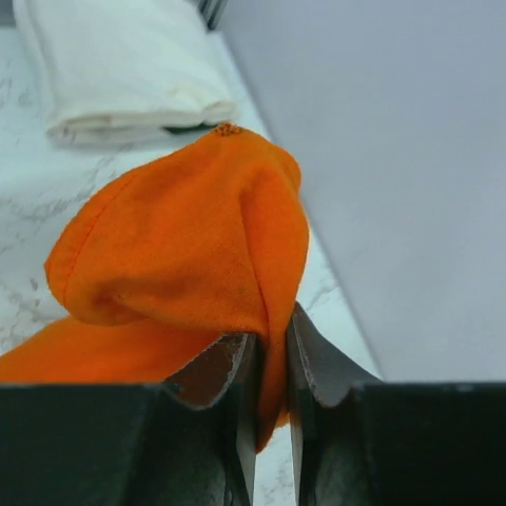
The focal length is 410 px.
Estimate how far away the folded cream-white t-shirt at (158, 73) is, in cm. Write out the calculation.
Real size: about 23.9 cm
Edge pixels: (36, 73), (226, 73)
Apparent size = 226 - 36 = 190 px
Depth = focal length * real size / apparent size = 410 * 23.9 / 190 = 51.6 cm
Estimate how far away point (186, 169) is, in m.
0.15
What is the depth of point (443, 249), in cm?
49.2
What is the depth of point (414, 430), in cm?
3.2
